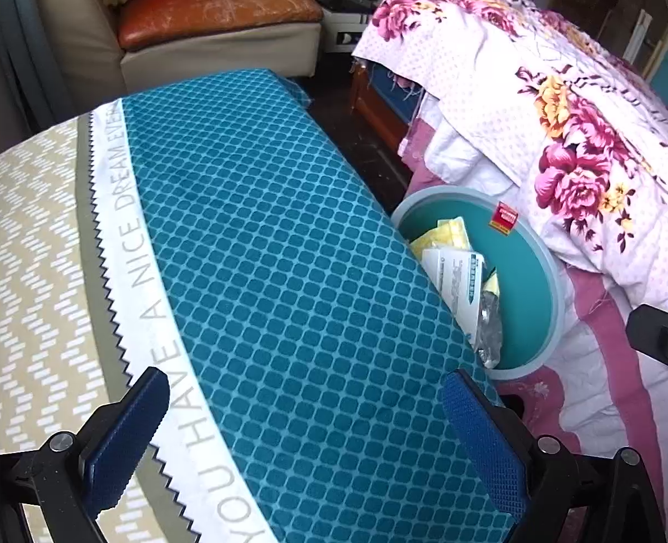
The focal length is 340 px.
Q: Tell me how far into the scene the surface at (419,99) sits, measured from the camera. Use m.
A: 0.603 m
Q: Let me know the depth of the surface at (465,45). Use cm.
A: 45.0 cm
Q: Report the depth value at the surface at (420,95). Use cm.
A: 59.1 cm
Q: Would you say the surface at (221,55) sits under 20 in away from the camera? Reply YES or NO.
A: NO
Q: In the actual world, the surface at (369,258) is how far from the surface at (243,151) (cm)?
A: 15.6 cm
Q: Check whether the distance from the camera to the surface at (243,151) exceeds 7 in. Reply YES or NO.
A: YES
